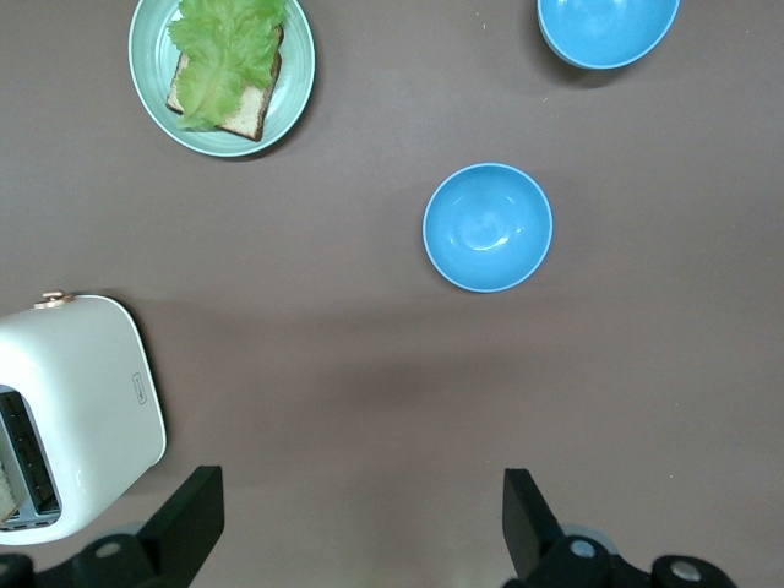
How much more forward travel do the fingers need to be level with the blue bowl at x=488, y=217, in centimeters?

37.9 centimeters in the pointing direction.

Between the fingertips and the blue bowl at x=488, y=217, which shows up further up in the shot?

In the shot, the blue bowl at x=488, y=217 appears further up.

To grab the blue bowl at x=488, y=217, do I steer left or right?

Right, no doubt.

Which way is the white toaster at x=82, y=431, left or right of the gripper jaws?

Going by the photo, left.

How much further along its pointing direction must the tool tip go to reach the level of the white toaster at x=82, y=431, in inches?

Roughly 11.2 inches.

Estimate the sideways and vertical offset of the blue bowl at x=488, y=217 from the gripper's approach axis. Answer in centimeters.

The sideways and vertical offset from the gripper's axis to the blue bowl at x=488, y=217 is 11.3 centimeters right and 12.1 centimeters up.

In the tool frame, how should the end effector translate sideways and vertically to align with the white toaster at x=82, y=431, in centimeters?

It's 29.4 centimeters left and 9.2 centimeters down in the gripper's frame.

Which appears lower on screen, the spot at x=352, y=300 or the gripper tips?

The gripper tips are lower in the camera image.

